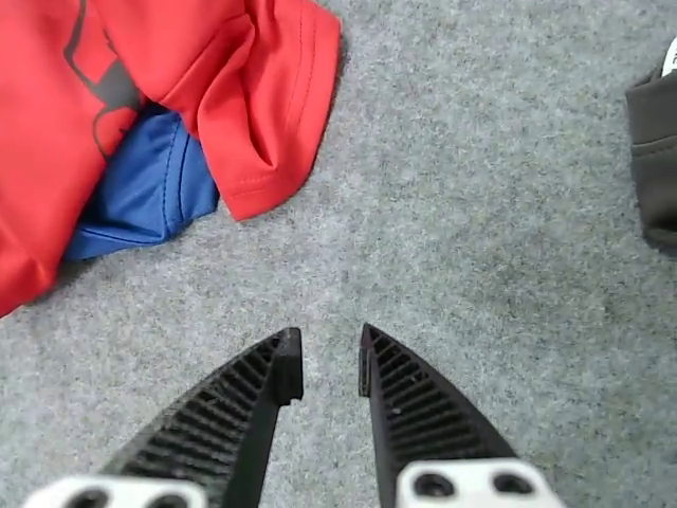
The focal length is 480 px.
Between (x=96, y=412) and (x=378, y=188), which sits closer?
(x=378, y=188)

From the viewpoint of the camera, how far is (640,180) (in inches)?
7.03

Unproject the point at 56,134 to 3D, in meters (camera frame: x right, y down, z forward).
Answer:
(-0.109, -0.046, 0.195)

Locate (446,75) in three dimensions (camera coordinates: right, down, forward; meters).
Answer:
(0.050, -0.072, 0.200)

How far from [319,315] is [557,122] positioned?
0.12m

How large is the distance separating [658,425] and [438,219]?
0.379 ft

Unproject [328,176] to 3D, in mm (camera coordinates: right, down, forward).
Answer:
(1, -32, 211)

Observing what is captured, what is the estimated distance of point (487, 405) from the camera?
0.20 m

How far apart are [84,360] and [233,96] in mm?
147

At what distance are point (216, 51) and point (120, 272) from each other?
0.11 metres

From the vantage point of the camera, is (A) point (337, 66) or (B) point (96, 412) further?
(B) point (96, 412)

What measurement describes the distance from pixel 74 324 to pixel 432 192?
18.3 cm

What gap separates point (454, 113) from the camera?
0.20 metres

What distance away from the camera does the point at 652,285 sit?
0.607 feet

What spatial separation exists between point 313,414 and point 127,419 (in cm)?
9.3

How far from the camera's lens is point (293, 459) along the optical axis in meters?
0.21

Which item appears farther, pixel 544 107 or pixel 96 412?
pixel 96 412

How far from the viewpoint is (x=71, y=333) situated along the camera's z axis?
0.782 ft

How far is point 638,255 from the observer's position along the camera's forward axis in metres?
0.19

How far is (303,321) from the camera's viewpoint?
0.21 m

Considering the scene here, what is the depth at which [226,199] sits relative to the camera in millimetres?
205
